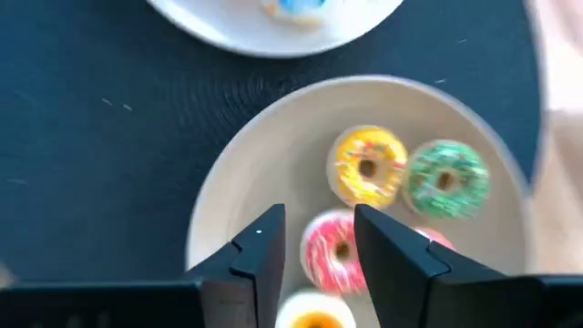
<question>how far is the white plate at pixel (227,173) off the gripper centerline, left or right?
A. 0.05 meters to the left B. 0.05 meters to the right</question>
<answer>A. 0.05 meters to the left</answer>
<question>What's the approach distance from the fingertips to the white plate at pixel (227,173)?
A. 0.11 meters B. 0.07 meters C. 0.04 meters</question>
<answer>B. 0.07 meters</answer>
